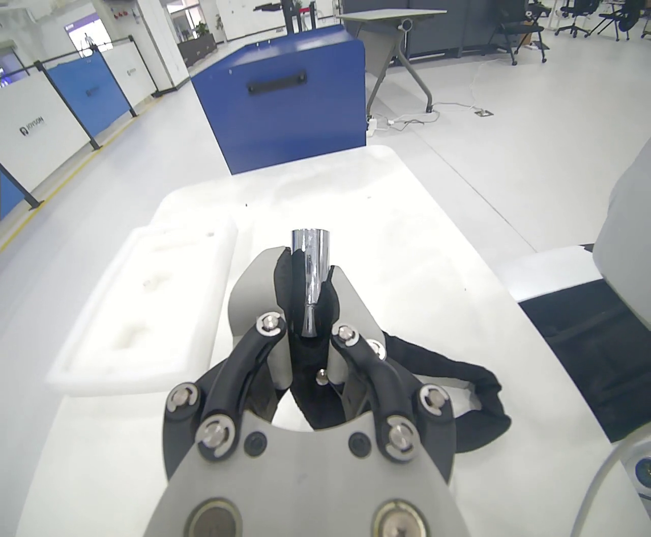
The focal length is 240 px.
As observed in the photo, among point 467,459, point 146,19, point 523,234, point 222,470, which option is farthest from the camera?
point 146,19

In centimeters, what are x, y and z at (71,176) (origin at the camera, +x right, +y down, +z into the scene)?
(-299.3, -120.8, 282.5)

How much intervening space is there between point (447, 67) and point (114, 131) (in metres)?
5.173

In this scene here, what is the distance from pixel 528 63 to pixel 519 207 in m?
3.254

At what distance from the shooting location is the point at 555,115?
182.8 cm

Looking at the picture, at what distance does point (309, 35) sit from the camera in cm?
88.8

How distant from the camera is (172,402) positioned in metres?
0.067

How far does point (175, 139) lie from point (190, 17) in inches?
185.55

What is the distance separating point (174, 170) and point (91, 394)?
253.3 centimetres

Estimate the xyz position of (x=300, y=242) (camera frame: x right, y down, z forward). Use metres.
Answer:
(-0.006, -0.016, 0.129)

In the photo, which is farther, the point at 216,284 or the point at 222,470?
the point at 216,284

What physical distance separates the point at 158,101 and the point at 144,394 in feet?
20.610

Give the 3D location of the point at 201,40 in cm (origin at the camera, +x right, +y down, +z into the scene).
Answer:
(-254.5, -537.1, 523.9)

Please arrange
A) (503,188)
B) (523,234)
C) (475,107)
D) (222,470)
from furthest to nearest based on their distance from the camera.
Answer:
1. (475,107)
2. (503,188)
3. (523,234)
4. (222,470)

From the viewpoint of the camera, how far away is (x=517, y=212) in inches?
48.11

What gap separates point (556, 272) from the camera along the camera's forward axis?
1.895 ft

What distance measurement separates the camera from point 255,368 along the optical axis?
76 millimetres

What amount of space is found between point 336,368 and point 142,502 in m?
0.279

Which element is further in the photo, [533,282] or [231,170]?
[231,170]

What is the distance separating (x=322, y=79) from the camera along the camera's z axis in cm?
54.6

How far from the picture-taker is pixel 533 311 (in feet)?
1.846

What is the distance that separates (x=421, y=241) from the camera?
14.80 inches

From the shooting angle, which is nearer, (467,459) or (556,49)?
(467,459)
